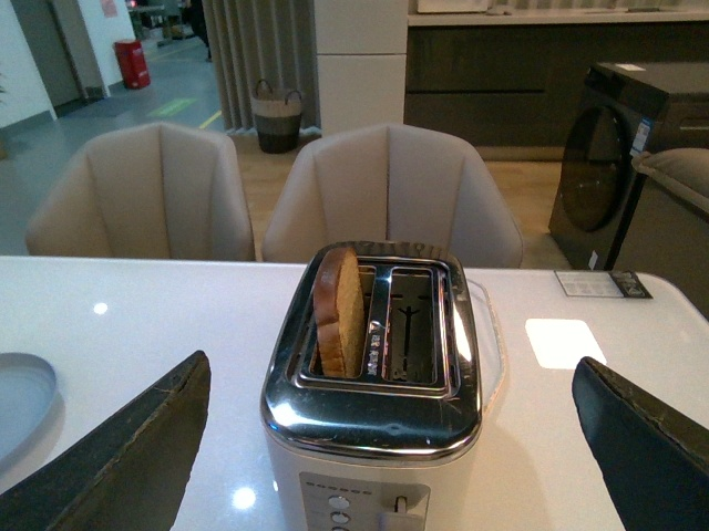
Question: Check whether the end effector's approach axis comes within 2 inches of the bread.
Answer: nope

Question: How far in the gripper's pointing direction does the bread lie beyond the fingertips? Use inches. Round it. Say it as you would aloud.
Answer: eight inches

